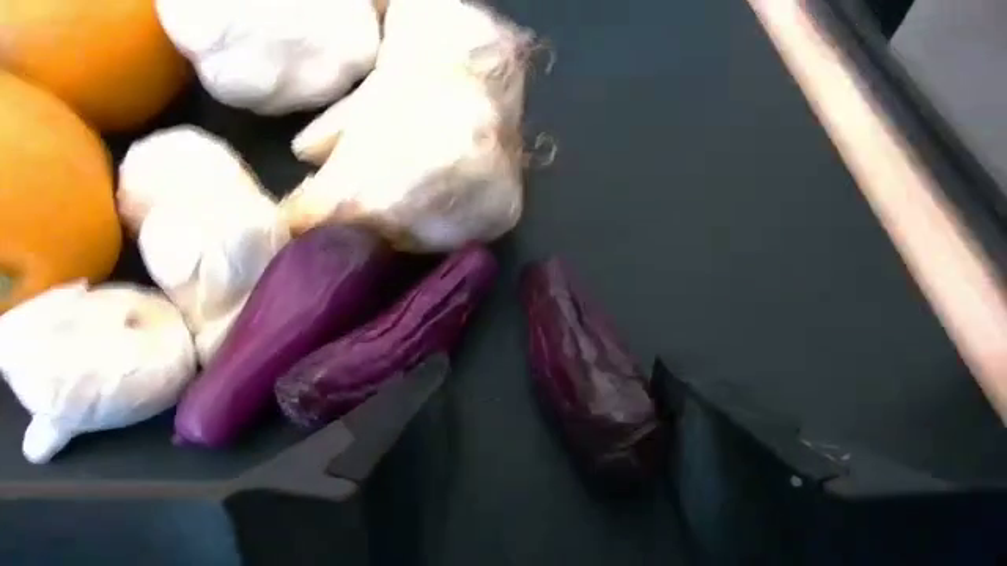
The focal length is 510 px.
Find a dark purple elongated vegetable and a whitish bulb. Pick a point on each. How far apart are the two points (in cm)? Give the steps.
Dark purple elongated vegetable: pixel (340, 374), depth ≈ 9.8 cm
Whitish bulb: pixel (96, 343), depth ≈ 9.7 cm
Offset across the image ≈ 4.7 cm
Depth offset = 9.8 - 9.7 = 0.1 cm
Straight-line distance = √(offset across the image² + depth offset²) = √(4.7² + 0.1²) = 4.7 cm
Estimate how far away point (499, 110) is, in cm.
12.3
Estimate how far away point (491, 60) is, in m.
0.135
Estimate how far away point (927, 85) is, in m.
0.171
